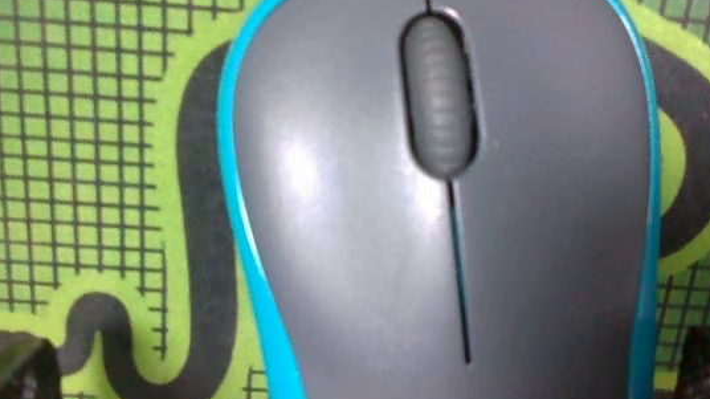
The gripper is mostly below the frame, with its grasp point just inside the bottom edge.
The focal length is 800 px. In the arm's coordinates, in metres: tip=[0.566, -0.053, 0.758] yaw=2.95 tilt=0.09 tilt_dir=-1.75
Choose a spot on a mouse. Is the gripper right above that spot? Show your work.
Mouse: at (445, 224)
Going straight down, the gripper lands at: (366, 394)
Error right in the image ≈ 0.009 m
Error up in the image ≈ 0.031 m
Image right, in the arm's axes = (cos(yaw), sin(yaw)) = (cos(2.95), sin(2.95)) = (-0.982, 0.190)
Image up, in the arm's axes = (-sin(yaw), cos(yaw)) = (-0.190, -0.982)
Move = error right × image right + error up × image up = 0.009 × (-0.982, 0.190) + 0.031 × (-0.190, -0.982) = (-0.015, -0.029) m
New position = tip + move = (0.566, -0.053) + (-0.015, -0.029) = (0.551, -0.082) m
Length of the move = √((-0.015)² + (-0.029)²) = 0.033 m
Lined up (within 0.02 m)? 0.033 ≥ 0.02, so no
